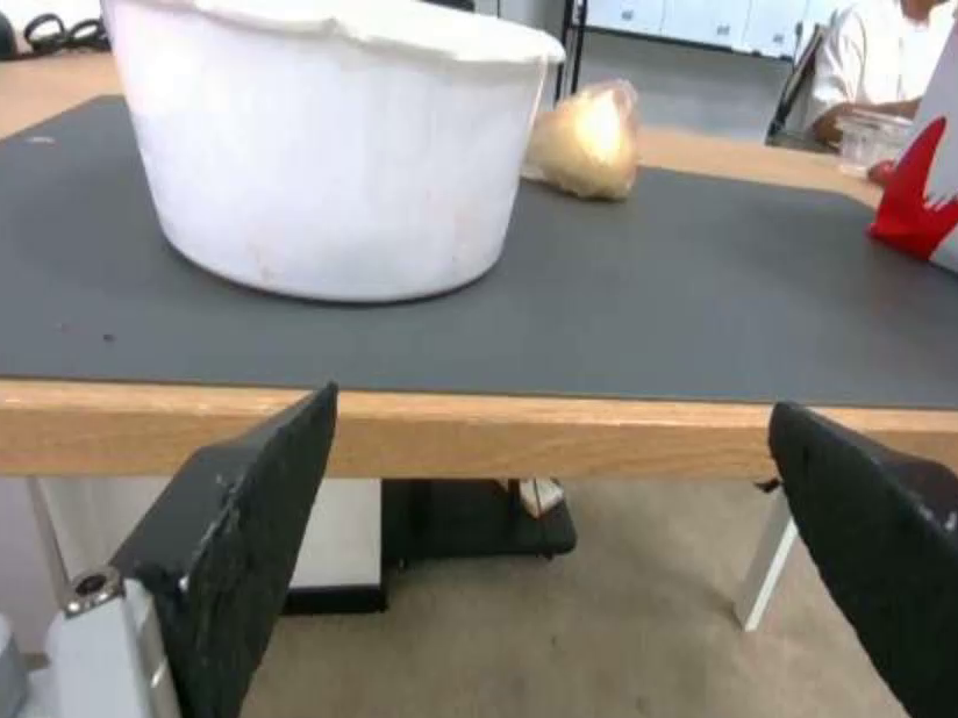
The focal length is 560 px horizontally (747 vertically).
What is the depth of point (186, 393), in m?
0.220
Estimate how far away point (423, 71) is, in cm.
22.9
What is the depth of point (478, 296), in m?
0.312
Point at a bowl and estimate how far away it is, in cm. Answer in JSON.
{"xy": [322, 151], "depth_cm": 23.5}
